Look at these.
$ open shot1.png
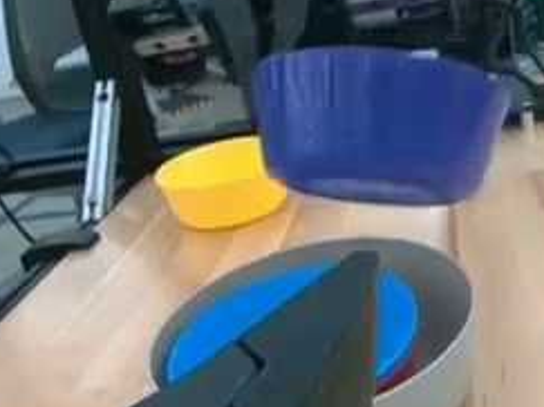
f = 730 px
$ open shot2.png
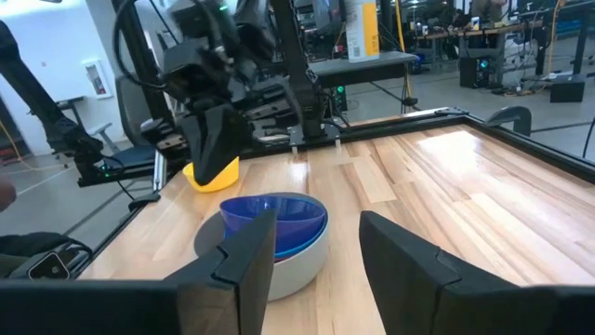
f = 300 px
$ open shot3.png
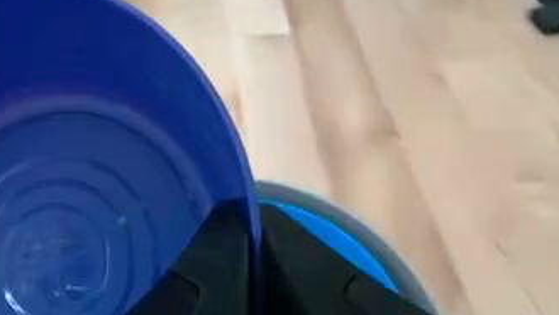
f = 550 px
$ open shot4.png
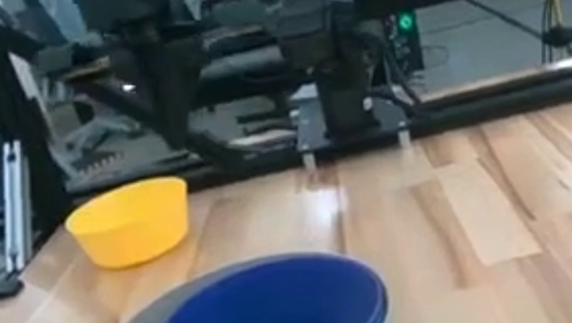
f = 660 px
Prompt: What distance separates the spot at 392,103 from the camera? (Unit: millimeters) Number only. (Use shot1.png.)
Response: 253

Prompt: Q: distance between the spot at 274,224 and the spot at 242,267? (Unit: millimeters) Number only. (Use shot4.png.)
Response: 224

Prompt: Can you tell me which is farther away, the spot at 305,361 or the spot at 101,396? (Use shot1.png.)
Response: spot at 101,396

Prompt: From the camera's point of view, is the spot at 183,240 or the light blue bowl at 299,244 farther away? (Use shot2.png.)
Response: spot at 183,240

